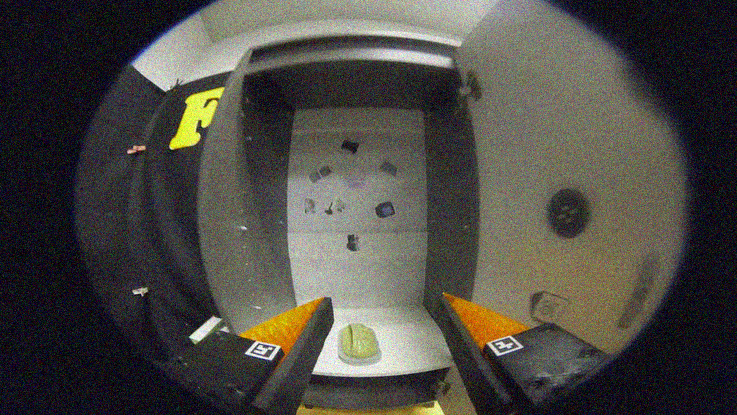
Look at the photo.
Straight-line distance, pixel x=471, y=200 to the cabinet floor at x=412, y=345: 32.6 cm.
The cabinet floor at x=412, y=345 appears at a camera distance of 31.5 cm.
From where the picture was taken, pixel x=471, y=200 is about 29.7 cm away.
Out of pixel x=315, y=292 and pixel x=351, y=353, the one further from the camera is pixel x=315, y=292.
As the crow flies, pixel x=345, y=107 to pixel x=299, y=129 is 13.7 cm.
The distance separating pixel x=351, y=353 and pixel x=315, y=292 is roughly 24.0 cm.
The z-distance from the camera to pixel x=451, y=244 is 36.7 cm.
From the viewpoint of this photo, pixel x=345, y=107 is 49.4 cm away.
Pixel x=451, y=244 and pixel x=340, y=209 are 27.2 cm apart.
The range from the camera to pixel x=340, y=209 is 50.9 cm.
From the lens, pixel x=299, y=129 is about 50.6 cm away.
